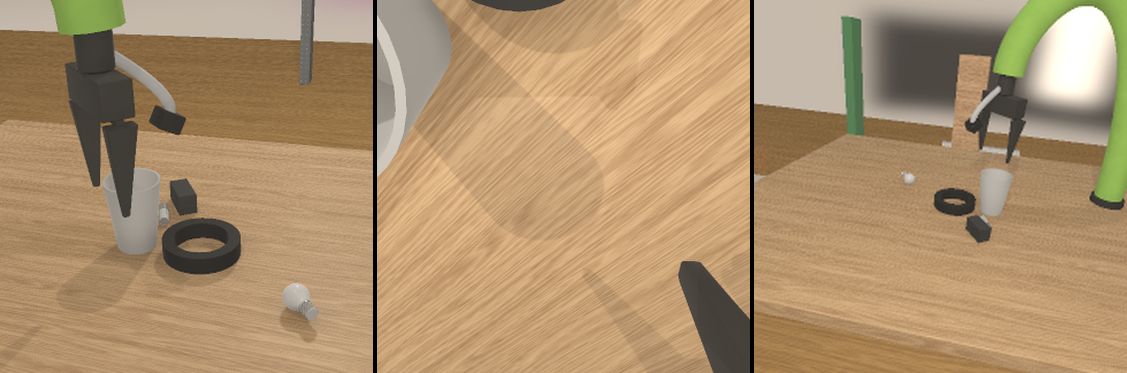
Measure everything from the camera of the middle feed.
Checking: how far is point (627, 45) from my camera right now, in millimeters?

181

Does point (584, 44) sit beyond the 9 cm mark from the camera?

Yes

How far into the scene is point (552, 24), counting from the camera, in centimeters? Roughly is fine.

17

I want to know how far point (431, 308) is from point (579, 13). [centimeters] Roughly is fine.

25

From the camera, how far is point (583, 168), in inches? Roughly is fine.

9

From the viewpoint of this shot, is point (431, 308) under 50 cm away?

Yes

